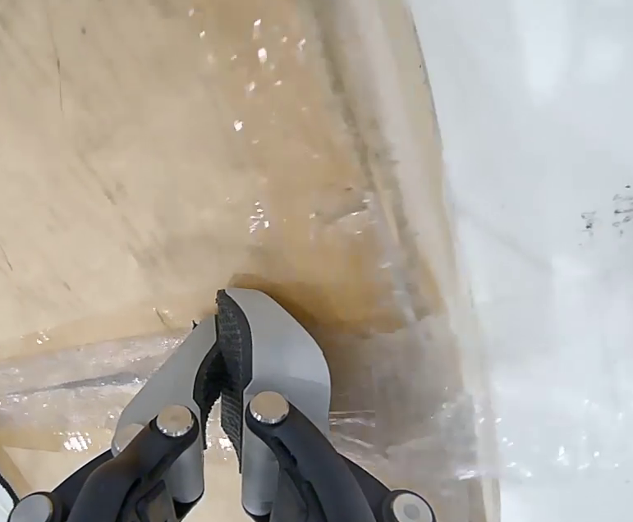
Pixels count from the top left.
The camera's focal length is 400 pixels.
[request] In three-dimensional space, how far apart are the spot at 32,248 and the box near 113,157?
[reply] 6.2 centimetres
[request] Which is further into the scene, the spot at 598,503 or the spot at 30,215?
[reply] The spot at 598,503
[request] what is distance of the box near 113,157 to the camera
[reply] 11.1 centimetres
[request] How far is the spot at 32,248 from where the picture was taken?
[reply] 13.6 centimetres
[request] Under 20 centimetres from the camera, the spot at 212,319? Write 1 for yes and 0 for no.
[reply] 1
